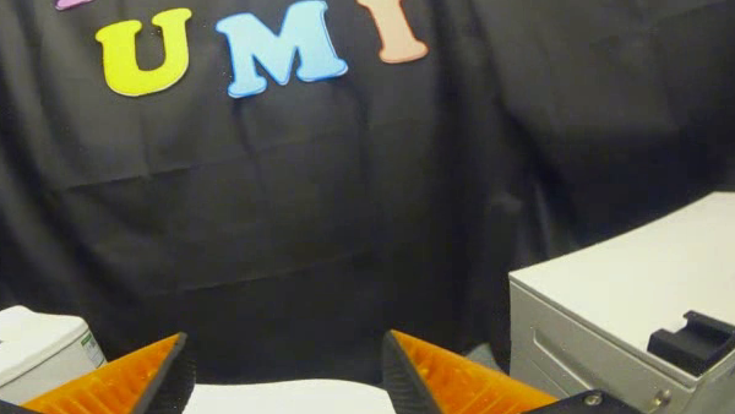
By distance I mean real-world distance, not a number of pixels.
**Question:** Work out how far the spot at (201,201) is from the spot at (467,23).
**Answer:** 1062 mm

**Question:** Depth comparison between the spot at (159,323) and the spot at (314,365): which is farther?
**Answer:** The spot at (314,365)

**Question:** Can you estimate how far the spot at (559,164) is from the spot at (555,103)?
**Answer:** 201 mm

